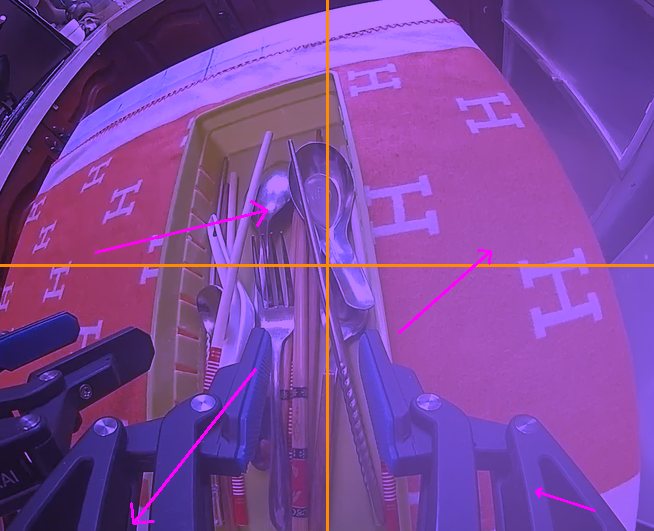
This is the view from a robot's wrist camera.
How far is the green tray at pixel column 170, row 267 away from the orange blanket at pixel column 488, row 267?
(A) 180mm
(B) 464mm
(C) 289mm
(A) 180mm
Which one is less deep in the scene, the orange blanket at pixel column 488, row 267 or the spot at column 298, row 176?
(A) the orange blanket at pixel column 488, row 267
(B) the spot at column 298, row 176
(A) the orange blanket at pixel column 488, row 267
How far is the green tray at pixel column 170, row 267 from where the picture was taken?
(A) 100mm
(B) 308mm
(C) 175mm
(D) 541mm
(C) 175mm
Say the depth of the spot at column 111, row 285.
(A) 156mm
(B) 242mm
(B) 242mm
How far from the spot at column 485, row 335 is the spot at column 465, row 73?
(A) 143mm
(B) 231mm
(B) 231mm
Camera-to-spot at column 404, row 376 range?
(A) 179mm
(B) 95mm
(B) 95mm
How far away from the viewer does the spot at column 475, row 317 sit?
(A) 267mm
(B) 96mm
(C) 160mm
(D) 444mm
(C) 160mm
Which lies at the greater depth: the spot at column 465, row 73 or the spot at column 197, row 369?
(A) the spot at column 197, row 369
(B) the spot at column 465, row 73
(B) the spot at column 465, row 73
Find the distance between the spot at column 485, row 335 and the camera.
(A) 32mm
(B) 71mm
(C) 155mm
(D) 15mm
(C) 155mm
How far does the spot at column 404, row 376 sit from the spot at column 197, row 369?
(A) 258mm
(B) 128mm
(B) 128mm
